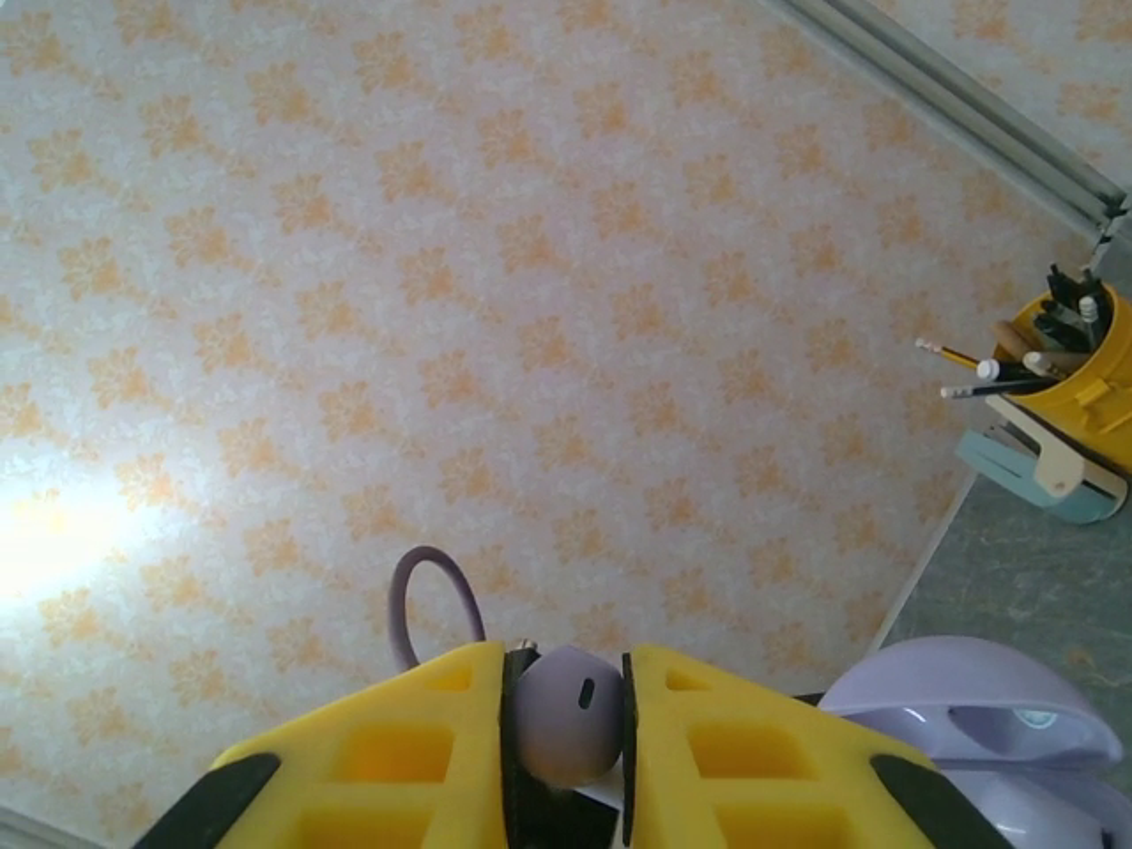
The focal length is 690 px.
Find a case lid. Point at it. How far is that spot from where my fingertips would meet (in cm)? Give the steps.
Where the fingertips would meet: at (575, 678), depth ≈ 9.3 cm
Case lid: at (957, 697), depth ≈ 11.2 cm
Ahead = object depth − fingertip depth = 11.2 − 9.3 = 1.9 cm
Right of the fingertips ≈ 6.3 cm
Down from the fingertips ≈ 1.1 cm
Distance = √(ahead² + right² + down²) = √(1.9² + 6.3² + 1.1²) = 6.7 cm
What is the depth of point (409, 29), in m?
0.61
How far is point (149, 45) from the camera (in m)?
0.58
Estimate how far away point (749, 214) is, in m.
0.66
